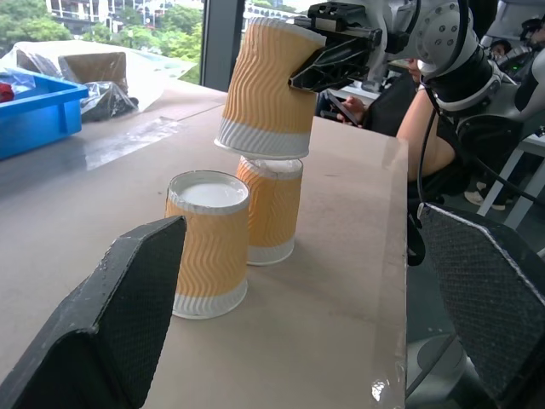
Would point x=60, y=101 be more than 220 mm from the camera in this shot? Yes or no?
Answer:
Yes
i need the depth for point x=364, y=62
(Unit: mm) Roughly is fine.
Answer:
265
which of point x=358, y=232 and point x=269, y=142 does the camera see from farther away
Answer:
point x=358, y=232
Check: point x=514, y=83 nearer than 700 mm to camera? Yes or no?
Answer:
Yes
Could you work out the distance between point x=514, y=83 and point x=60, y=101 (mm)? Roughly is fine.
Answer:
522
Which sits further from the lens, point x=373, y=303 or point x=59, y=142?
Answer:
point x=59, y=142
